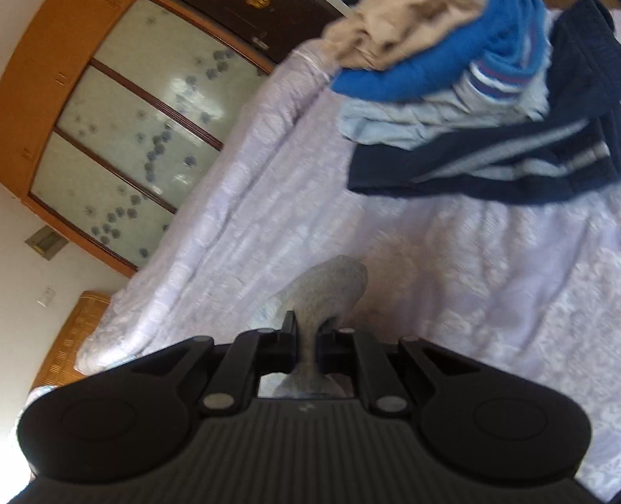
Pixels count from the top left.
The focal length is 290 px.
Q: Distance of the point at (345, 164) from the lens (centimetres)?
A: 48.3 centimetres
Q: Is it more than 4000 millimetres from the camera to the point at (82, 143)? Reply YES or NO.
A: NO
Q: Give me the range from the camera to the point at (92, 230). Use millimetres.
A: 2042 millimetres
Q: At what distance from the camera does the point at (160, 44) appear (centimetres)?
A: 159.2 centimetres
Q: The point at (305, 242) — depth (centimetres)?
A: 45.4 centimetres
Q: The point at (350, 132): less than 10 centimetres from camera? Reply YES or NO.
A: NO
